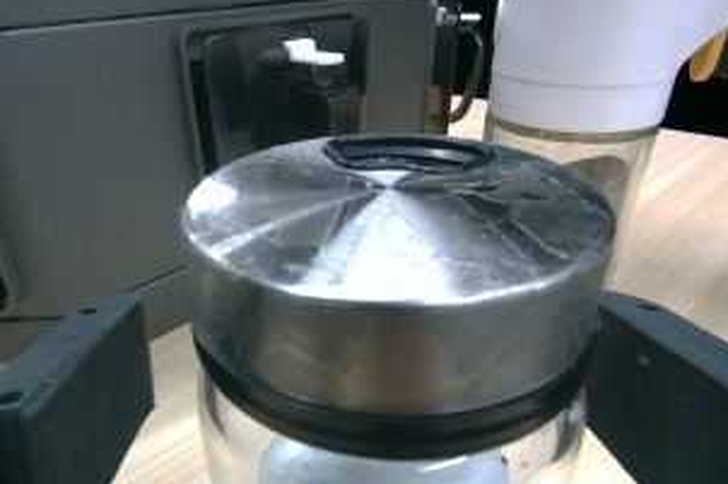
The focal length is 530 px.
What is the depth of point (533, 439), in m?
0.063
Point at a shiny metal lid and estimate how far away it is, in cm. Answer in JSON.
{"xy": [398, 258], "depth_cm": 5.8}
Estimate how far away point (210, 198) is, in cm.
7.5
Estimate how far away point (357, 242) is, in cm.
6.1
